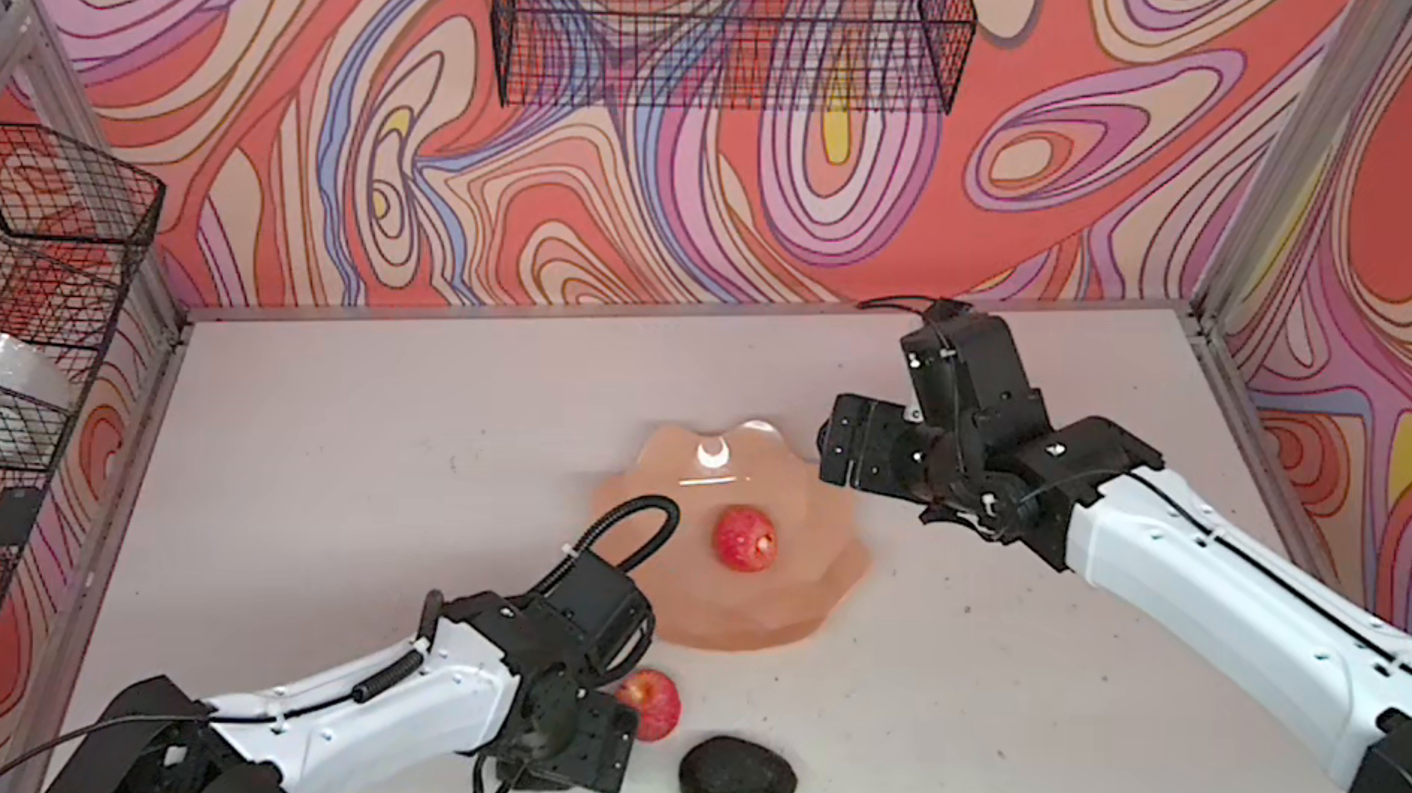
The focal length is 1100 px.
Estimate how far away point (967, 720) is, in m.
0.95
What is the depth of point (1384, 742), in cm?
44.5
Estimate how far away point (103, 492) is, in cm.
112.9
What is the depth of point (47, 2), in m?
0.99
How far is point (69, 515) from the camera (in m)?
1.07
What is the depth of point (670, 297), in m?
1.27
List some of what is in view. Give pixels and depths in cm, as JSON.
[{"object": "silver tape roll", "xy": [27, 366], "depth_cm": 75.0}]
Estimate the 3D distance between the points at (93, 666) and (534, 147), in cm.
63.8
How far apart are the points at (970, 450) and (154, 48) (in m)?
0.82
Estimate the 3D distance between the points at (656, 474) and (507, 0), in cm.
44.7
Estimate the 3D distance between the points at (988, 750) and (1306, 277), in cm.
61.6
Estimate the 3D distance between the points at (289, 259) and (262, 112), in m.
0.18
